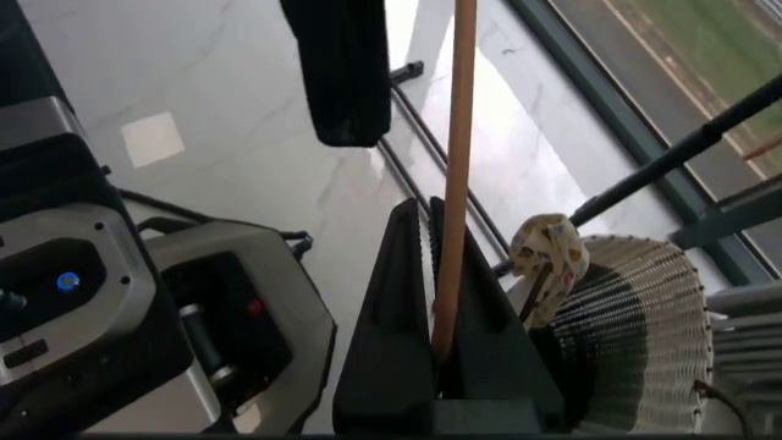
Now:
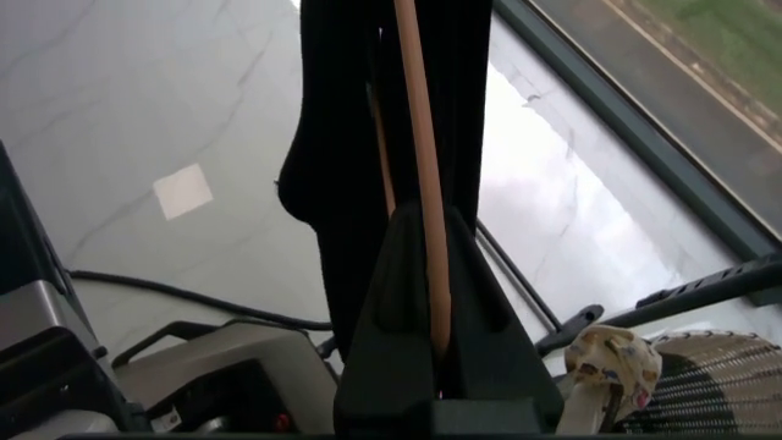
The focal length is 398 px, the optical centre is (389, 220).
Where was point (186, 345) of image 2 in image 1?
[164, 237]
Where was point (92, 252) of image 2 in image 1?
hidden
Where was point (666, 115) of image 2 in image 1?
[626, 75]
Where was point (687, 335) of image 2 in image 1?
[612, 236]
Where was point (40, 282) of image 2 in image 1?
[53, 98]
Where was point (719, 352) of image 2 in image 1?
[638, 262]
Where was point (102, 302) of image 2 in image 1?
hidden
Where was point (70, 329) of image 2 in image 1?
[83, 139]
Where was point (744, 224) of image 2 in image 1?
[682, 178]
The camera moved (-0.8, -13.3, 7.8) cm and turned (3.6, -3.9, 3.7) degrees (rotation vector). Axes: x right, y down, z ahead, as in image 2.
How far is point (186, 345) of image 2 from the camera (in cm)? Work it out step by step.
Match in image 1: (164, 237)
Lens distortion: small
Without the rotation = (164, 237) rotated by (-3.6, 3.9, -3.7) degrees = (200, 274)
Disparity in y = 274 - 345 = -71 px
Pixels from centre = 274 - 220 = 54 px
Depth = (focal length * move down - pixels from centre * move ahead) / disparity = (398 * (-13.3) - 54 * 7.8) / (-71) = (-5293.4 - 421.2) / (-71) = -5714.6 / (-71) = 80.5 cm
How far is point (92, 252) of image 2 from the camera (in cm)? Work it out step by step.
Match in image 1: hidden, so can't triangulate
Estimated depth: about 110.3 cm
